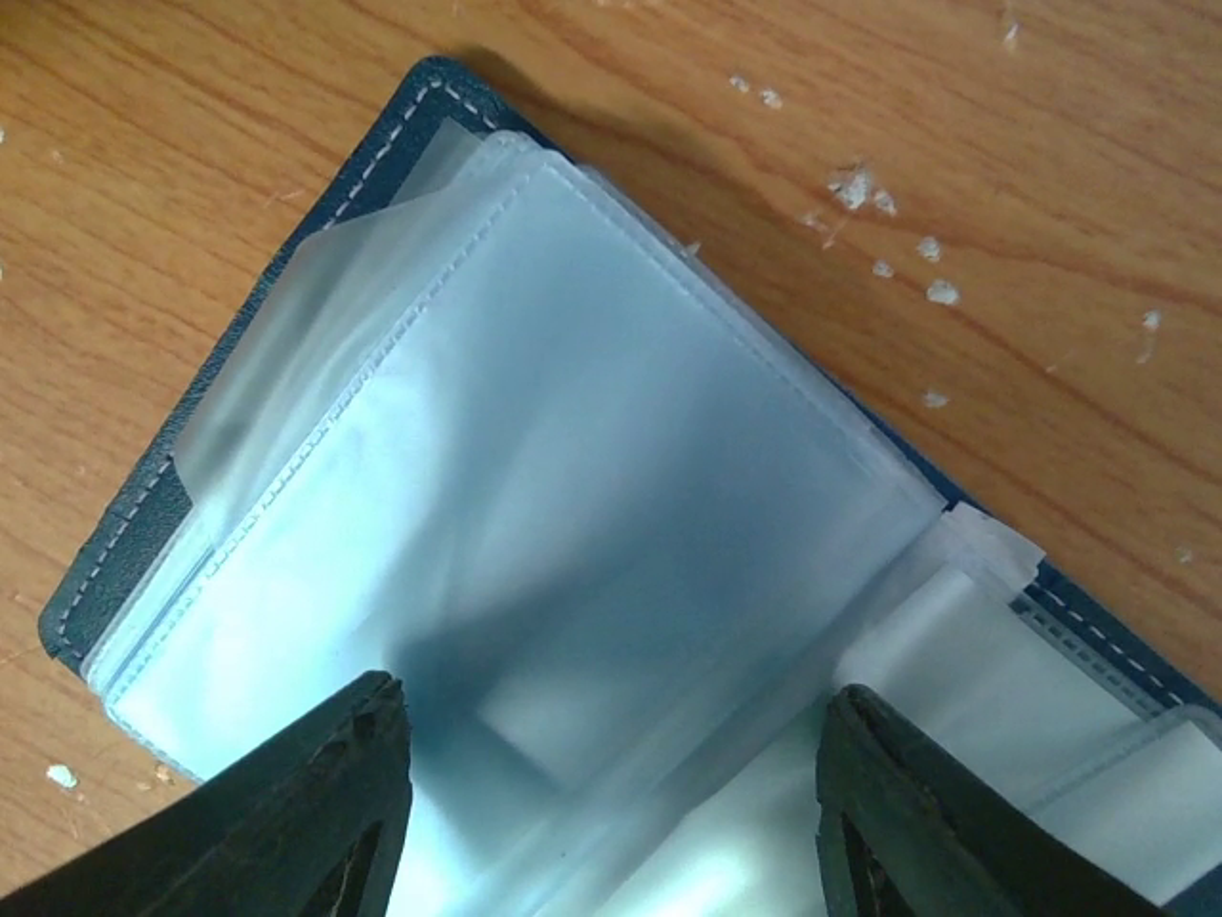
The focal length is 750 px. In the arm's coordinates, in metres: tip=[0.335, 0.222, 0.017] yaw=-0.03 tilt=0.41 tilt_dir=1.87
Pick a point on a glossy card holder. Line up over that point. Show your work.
Glossy card holder: pixel (573, 478)
Where the gripper would land: (623, 704)
Offset right in the image ≈ -0.006 m
Offset up in the image ≈ 0.030 m
Image right, in the arm's axes = (cos(yaw), sin(yaw)) = (cos(-0.03), sin(-0.03)) = (1.000, -0.030)
Image up, in the arm's axes = (-sin(yaw), cos(yaw)) = (0.030, 1.000)
Move = offset right × image right + offset up × image up = -0.006 × (1.000, -0.030) + 0.030 × (0.030, 1.000) = (-0.005, 0.030) m
Goal = tip + move = (0.335, 0.222) + (-0.005, 0.030) = (0.330, 0.252) m
Distance to move = √((-0.005)² + 0.030²) = 0.030 m
Lined up before the move (within 0.02 m)? 0.030 ≥ 0.02, so no
